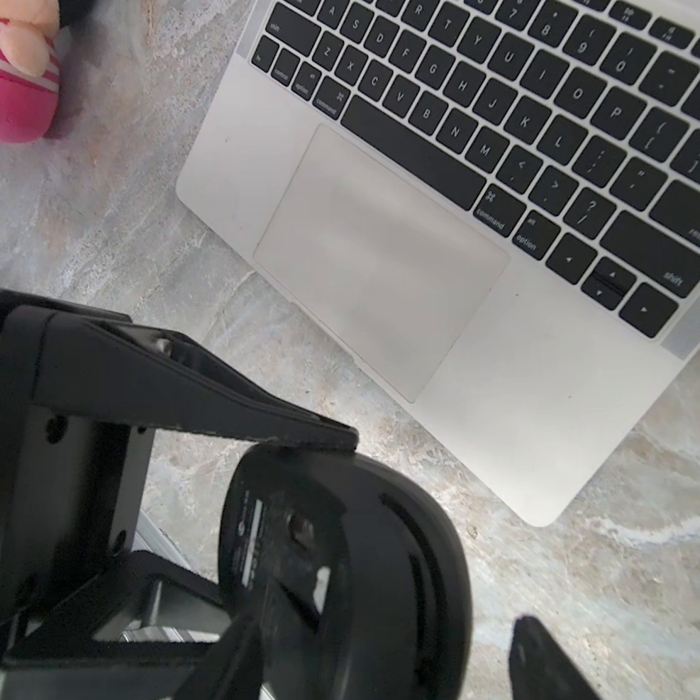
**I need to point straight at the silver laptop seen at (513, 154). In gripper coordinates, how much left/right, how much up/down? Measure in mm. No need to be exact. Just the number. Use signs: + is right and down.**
(57, -73)

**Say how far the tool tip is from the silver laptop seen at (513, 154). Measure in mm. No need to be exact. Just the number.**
210

